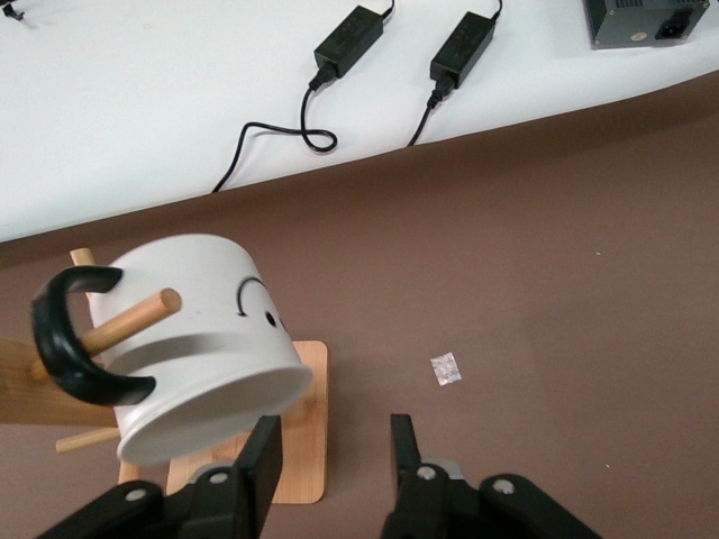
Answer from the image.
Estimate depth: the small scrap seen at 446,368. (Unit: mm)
Approximately 457mm

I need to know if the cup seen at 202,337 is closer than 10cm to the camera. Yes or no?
No

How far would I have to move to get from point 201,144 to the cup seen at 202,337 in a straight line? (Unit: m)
Approximately 0.49m

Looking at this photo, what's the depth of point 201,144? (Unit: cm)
Approximately 61cm

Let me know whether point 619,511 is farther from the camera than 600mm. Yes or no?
No

